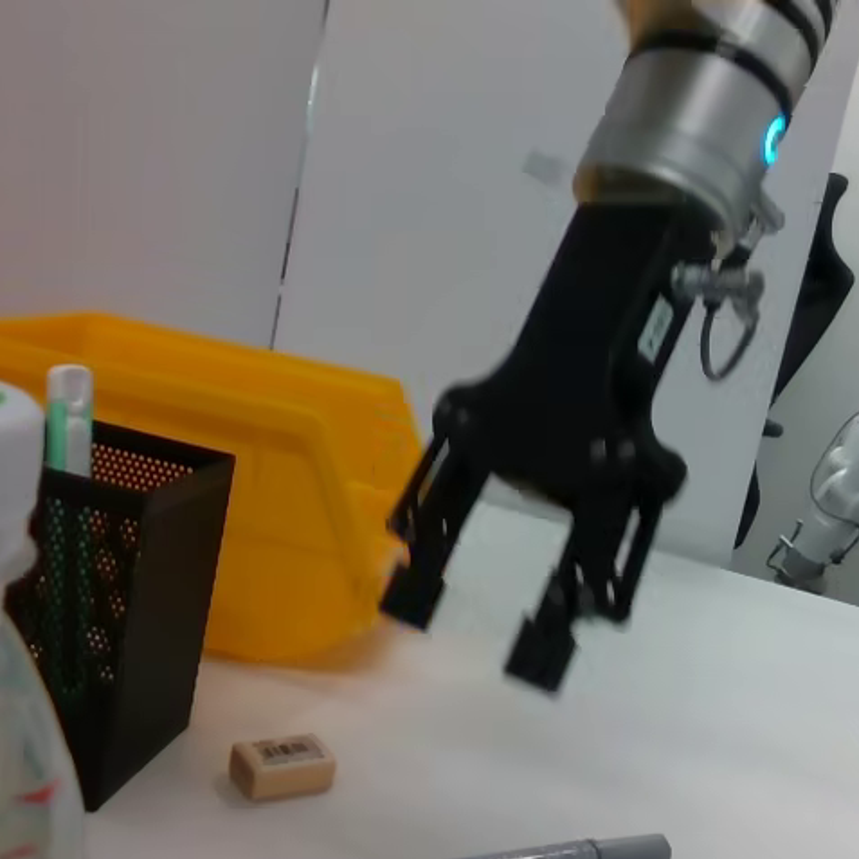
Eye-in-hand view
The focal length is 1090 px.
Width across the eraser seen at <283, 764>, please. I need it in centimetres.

2.1 centimetres

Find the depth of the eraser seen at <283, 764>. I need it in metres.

0.386 metres

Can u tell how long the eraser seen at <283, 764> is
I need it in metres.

0.038 metres

